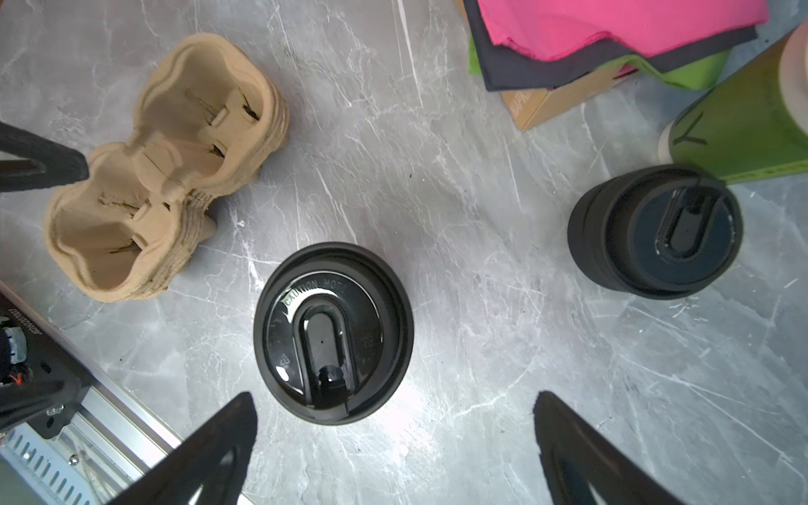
Operator: If a sideways scanning beam hits the lid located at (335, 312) after the tan pulp cup carrier, is it travelling toward the left or right? Answer in JSON.
Robot: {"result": "right"}
Operator: A rope from the camera is just long enough to reach the tan pulp cup carrier. Would it reach the lid too? Answer in JSON.
Robot: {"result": "yes"}
Operator: If every pixel's x is replaced by image width minus x, does the lid then sit to the left or right of the tan pulp cup carrier? Answer in JSON.
Robot: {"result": "left"}
Operator: If you slide a card upward over the picture from the bottom, which of the tan pulp cup carrier or the lid disappears later? Answer in JSON.
Robot: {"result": "the tan pulp cup carrier"}
Operator: If a depth map placed the lid at the distance where the tan pulp cup carrier really is, would the mapped distance for the lid be too high or too low? Answer in JSON.
Robot: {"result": "too high"}
Operator: If the image is read out row by row starting from the top, is the lid reached before the tan pulp cup carrier? Answer in JSON.
Robot: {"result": "no"}
